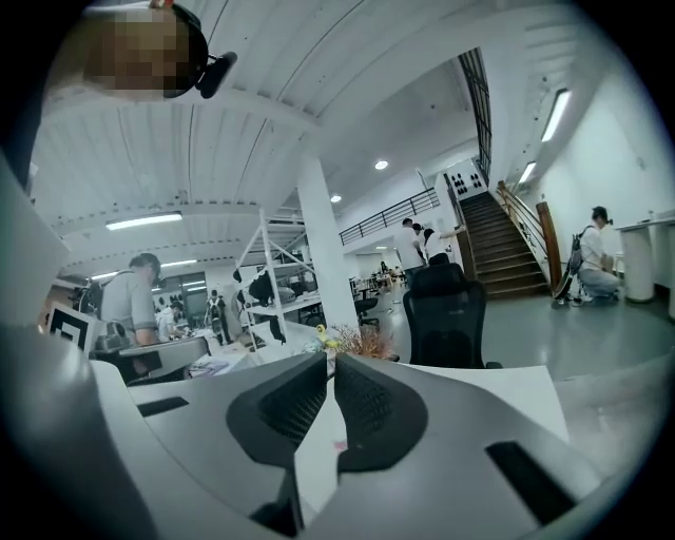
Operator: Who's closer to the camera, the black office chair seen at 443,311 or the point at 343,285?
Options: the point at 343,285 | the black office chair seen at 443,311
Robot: the black office chair seen at 443,311
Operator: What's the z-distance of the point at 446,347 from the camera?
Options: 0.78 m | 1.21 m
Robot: 0.78 m
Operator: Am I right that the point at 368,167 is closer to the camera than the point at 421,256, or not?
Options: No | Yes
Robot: No
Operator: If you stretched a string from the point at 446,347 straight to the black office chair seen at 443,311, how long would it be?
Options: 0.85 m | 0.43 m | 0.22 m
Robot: 0.22 m
